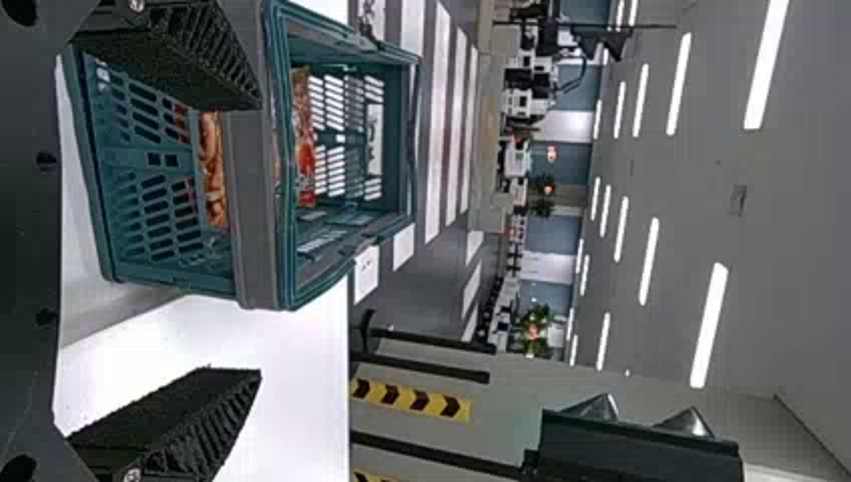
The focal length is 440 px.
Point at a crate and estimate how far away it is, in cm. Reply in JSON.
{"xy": [267, 262], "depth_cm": 28.4}
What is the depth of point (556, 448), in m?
1.72
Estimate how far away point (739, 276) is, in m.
3.48
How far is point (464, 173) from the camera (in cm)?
602.8
